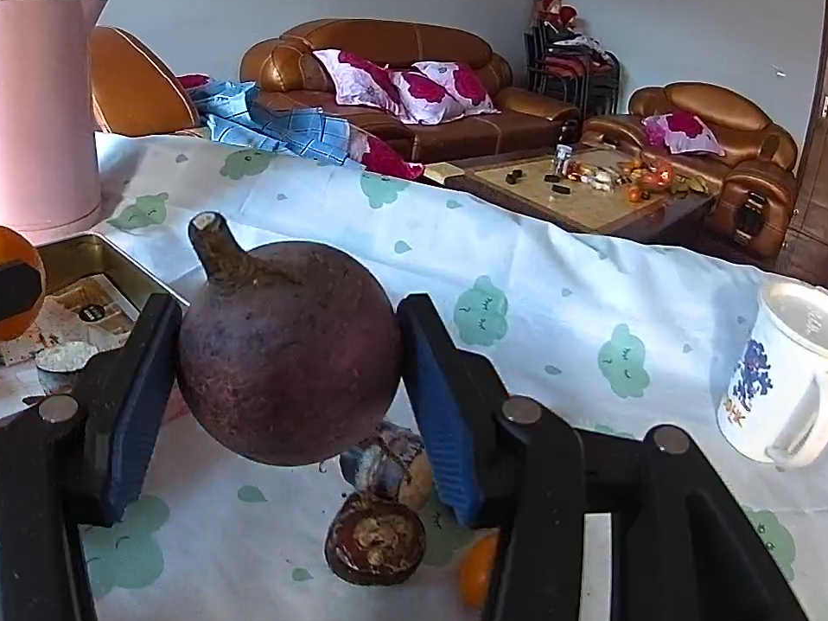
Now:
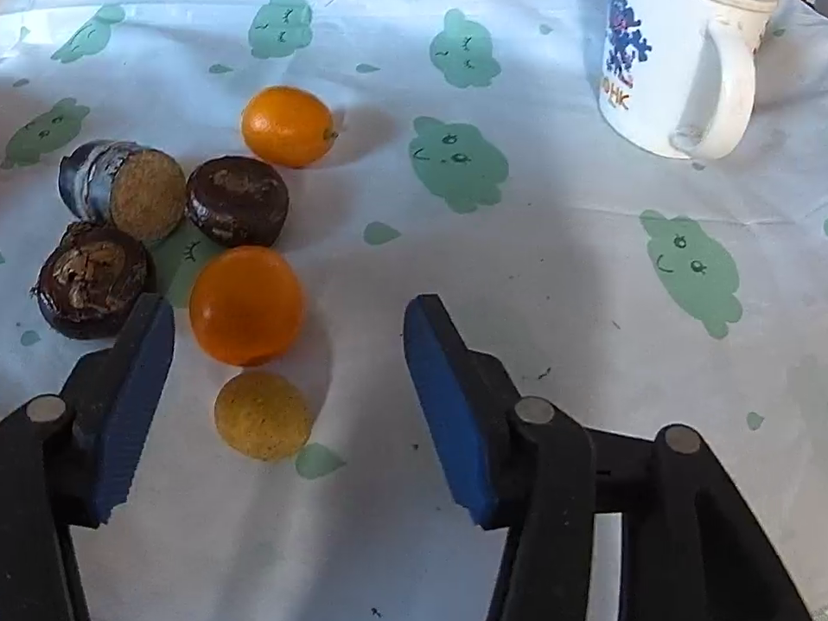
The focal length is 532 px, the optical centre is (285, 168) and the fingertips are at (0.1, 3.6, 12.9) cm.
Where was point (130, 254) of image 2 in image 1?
[416, 528]
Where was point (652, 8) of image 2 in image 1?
[781, 359]
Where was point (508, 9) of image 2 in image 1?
[662, 327]
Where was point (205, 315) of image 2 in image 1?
[479, 580]
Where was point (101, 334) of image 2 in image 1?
[380, 584]
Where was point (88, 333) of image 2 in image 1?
[369, 582]
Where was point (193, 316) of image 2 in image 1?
[461, 578]
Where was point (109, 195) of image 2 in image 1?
[399, 477]
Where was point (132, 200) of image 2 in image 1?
[410, 481]
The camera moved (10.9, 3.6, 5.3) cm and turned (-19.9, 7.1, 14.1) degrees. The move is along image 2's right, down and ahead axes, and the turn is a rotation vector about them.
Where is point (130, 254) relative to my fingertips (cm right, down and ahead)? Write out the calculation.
Same point in image 1: (416, 528)
Lens distortion: too large to triangulate
Depth: about 17.4 cm
Right of the camera: about -5.3 cm
Down from the camera: about 2.9 cm
From the fingertips = (right, down, depth) - fingertips = (-5.3, 2.9, 17.4) - (0.1, 3.6, 12.9) = (-5.4, -0.7, 4.5) cm
Would closing now pinch that exact spot? no
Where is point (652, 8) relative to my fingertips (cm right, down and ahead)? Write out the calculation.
Same point in image 1: (781, 359)
Lens distortion: too large to triangulate
Depth: about 18.9 cm
Right of the camera: about 16.4 cm
Down from the camera: about -7.2 cm
From the fingertips = (right, down, depth) - fingertips = (16.4, -7.2, 18.9) - (0.1, 3.6, 12.9) = (16.3, -10.8, 6.0) cm
Would closing now pinch that exact spot? no
